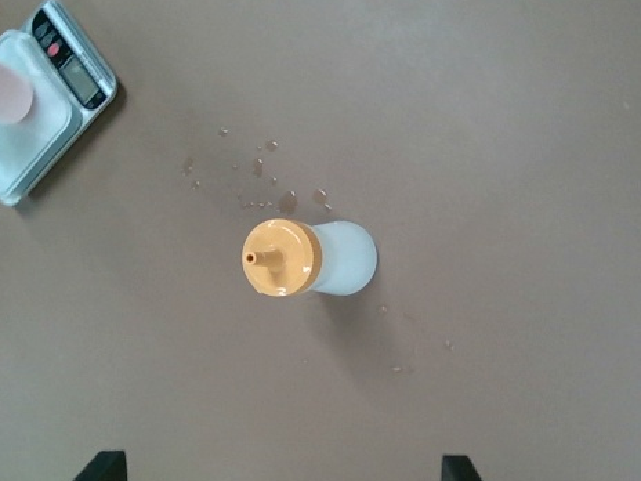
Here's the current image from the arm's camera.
(1) Pixel <37, 282> is how far from the camera? Measure in cm. Round it. Use a full sentence.
Solution: Seen from the camera, pixel <37, 282> lies at a depth of 63 centimetres.
(2) How far is pixel <499, 187> from where the picture was taken? Measure in cm. Round it. Use a full sentence.
Solution: From the look of it, pixel <499, 187> is 47 centimetres from the camera.
(3) Which object, pixel <156, 459> or pixel <513, 380>, has more distance to the camera? Use a full sentence.
Solution: Checking pixel <156, 459> against pixel <513, 380>, the farther from the camera turns out to be pixel <156, 459>.
(4) How long would a straight line from pixel <437, 158> to pixel <499, 187> be? Measure in cm. Round it. Use a full sentence.
Solution: A string stretched from pixel <437, 158> to pixel <499, 187> would measure 6 centimetres.
(5) I'm trying to figure out if pixel <437, 158> or pixel <176, 263> is closer to the camera. Which? Use a full sentence.
Solution: Of pixel <176, 263> and pixel <437, 158>, the one nearer the lens is pixel <437, 158>.
(6) Could you tell me how far apart pixel <176, 263> and pixel <37, 282> really are? Measure in cm. Round it. Use a full sentence.
Solution: The vector from pixel <176, 263> to pixel <37, 282> has a length of 19 centimetres.
(7) How far apart are pixel <434, 18> and pixel <513, 380> in real space, point to point? Measure in cm. Round it. Use a full sentence.
Solution: A string stretched from pixel <434, 18> to pixel <513, 380> would measure 33 centimetres.
(8) How far does the camera sit from pixel <434, 18>? Measure in cm. Round it. Tell me briefly.
Solution: The range from the camera to pixel <434, 18> is 50 centimetres.
